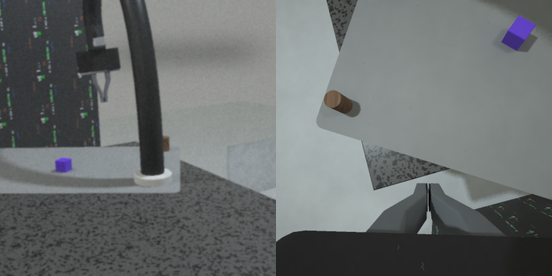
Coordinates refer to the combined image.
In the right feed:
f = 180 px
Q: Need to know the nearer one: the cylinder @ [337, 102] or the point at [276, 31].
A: cylinder @ [337, 102]
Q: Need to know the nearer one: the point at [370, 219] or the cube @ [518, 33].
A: cube @ [518, 33]
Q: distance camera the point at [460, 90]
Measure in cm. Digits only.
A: 31.0
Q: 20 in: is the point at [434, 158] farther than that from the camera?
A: no
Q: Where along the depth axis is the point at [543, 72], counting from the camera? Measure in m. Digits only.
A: 0.297
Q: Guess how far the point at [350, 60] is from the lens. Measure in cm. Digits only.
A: 34.0
